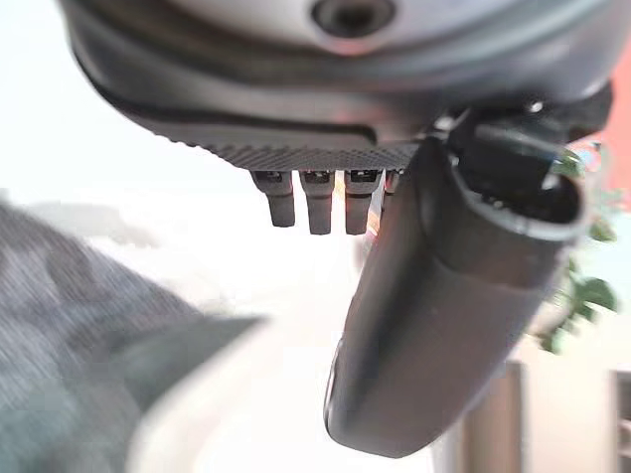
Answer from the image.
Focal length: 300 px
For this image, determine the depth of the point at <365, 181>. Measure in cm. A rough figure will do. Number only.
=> 14
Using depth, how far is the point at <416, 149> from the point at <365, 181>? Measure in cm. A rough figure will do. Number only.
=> 8
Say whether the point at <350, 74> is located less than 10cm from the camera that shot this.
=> yes
